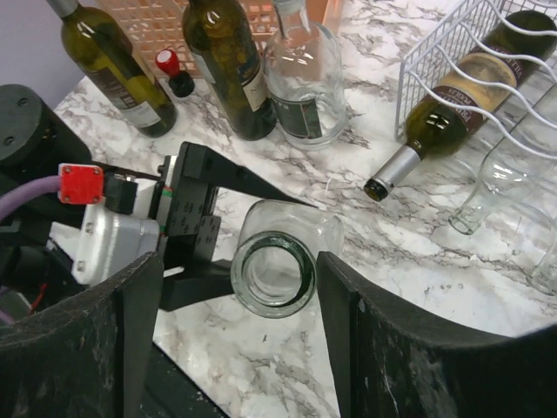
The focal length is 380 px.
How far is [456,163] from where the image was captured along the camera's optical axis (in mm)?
490

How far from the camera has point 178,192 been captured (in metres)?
0.232

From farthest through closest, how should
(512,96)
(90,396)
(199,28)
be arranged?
1. (512,96)
2. (199,28)
3. (90,396)

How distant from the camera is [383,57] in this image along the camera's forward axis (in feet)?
1.900

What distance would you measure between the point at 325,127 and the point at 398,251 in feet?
0.585

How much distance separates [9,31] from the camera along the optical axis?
0.601 meters

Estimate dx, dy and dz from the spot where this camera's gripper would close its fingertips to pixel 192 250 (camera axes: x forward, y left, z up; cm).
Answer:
(12.9, 4.9, -1.1)

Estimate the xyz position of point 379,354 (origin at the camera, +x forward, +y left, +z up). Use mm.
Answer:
(79, -21, -30)

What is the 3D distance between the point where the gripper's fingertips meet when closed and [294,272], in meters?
0.050

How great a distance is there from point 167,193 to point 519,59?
0.433 meters

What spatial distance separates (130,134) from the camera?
62.4 cm

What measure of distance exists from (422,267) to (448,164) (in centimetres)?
14.1

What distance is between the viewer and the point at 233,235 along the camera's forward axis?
513mm

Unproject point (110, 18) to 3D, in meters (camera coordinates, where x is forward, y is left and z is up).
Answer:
(0.453, 0.209, 0.235)

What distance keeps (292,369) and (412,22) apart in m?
0.534

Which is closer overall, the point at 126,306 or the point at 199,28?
the point at 126,306

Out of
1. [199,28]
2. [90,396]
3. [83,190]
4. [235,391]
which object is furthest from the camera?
[235,391]

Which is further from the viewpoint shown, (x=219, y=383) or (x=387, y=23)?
(x=387, y=23)

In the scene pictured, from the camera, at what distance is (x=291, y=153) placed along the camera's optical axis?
54.5cm

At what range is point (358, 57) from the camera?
58.9 cm

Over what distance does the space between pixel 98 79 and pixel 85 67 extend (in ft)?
0.074

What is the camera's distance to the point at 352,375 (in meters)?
0.100

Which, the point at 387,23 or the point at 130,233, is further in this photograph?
the point at 387,23

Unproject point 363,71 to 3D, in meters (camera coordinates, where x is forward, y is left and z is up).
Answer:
(0.576, -0.126, 0.206)

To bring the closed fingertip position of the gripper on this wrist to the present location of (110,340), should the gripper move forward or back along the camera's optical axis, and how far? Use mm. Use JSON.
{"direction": "back", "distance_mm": 57}

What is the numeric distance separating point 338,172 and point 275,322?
213 mm

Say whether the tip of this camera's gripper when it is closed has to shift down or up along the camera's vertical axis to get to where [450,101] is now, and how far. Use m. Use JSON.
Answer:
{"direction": "up", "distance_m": 0.140}
